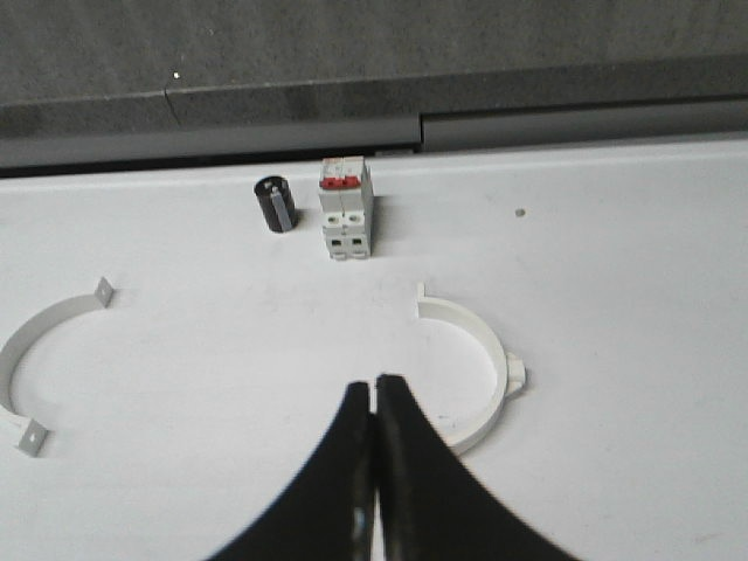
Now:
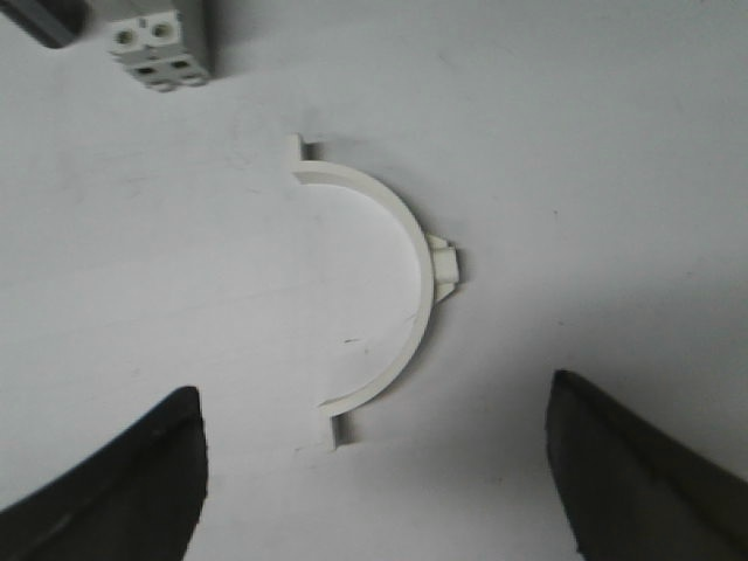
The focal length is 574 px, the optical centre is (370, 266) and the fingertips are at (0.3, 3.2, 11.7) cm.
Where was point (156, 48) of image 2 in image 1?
[348, 227]
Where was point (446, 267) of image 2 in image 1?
[517, 369]
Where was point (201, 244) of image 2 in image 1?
[346, 345]
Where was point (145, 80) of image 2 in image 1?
[332, 250]
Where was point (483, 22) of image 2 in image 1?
[545, 244]
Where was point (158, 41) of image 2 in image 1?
[351, 223]
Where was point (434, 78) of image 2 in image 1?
[512, 269]
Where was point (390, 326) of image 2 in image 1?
[473, 411]
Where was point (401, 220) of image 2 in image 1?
[486, 345]
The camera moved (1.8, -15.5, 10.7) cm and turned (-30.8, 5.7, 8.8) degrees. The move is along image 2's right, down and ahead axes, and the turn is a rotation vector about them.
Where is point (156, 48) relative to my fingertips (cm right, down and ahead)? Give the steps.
Match in image 1: (348, 227)
Lens distortion: small
Without the rotation = (348, 227) rotated by (30.8, -5.7, -8.8) degrees = (243, -122)
Parallax in y = -122 - 48 = -170 px
Pixels from centre = -122 - 266 = -388 px
Depth = (focal length * move down - pixels from centre * move ahead) / parallax = (574 * (-15.5) - (-388) * 10.7) / (-170) = (-8897 - (-4151.6)) / (-170) = -4745.4 / (-170) = 27.9 cm
Right of the camera = (x - centre x) * depth / focal length = (156 - 370) * 27.9 / 574 = -10.4 cm
Down from the camera = (y - centre y) * depth / focal length = (48 - 266) * 27.9 / 574 = -10.6 cm
From the fingertips = (right, down, depth) - fingertips = (-10.4, -10.6, 27.9) - (0.3, 3.2, 11.7) = (-10.7, -13.8, 16.2) cm
Would the fingertips close on that exact spot? no
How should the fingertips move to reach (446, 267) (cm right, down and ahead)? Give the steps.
Match in image 1: (517, 369)
Lens distortion: small
Without the rotation = (517, 369) rotated by (30.8, -5.7, -8.8) degrees = (453, 31)
Parallax in y = 31 - 267 = -236 px
Pixels from centre = 31 - 266 = -235 px
Depth = (focal length * move down - pixels from centre * move ahead) / parallax = (574 * (-15.5) - (-235) * 10.7) / (-236) = (-8897 - (-2514.5)) / (-236) = -6382.5 / (-236) = 27.0 cm
Right of the camera = (x - centre x) * depth / focal length = (446 - 370) * 27.0 / 574 = 3.6 cm
Down from the camera = (y - centre y) * depth / focal length = (267 - 266) * 27.0 / 574 = 0.0 cm
From the fingertips = (right, down, depth) - fingertips = (3.6, 0.0, 27.0) - (0.3, 3.2, 11.7) = (3.3, -3.2, 15.3) cm
Would the fingertips close on that exact spot? no
